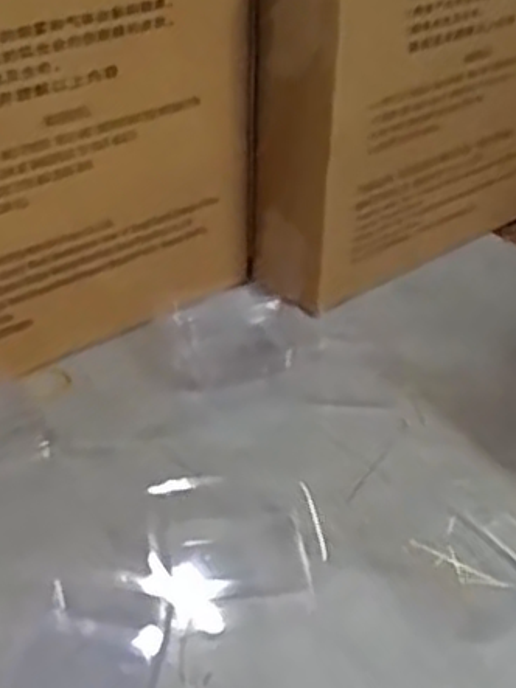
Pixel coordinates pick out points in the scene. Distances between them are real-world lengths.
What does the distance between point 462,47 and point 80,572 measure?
426 millimetres

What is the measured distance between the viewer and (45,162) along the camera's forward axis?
0.554 meters

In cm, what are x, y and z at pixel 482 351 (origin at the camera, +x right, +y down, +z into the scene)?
(15.3, 0.4, 66.2)

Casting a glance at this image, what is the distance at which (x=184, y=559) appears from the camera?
508 mm

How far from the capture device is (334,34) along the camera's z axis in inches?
22.29

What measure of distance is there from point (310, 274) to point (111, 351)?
0.148 meters

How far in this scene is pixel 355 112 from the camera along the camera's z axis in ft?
2.002

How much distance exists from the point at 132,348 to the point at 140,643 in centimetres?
22.8

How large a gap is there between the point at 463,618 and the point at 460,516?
6.9cm

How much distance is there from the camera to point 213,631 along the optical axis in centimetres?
47.3

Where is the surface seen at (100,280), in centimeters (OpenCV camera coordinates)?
(-10.5, -4.3, 62.8)

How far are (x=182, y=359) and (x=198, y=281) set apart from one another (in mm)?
80

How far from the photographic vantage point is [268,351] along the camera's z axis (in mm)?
629

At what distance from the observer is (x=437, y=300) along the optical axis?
0.714 metres

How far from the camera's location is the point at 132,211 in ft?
2.028

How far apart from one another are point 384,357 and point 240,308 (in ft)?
0.337

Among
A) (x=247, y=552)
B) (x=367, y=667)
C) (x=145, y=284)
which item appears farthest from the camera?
(x=145, y=284)

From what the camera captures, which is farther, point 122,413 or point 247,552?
point 122,413

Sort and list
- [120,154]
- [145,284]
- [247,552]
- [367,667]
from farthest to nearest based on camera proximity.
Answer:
[145,284] → [120,154] → [247,552] → [367,667]

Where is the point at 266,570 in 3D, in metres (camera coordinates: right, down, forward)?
(0.004, 0.114, 0.499)

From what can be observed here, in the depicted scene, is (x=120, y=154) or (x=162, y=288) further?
(x=162, y=288)

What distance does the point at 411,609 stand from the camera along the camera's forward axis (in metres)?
0.485
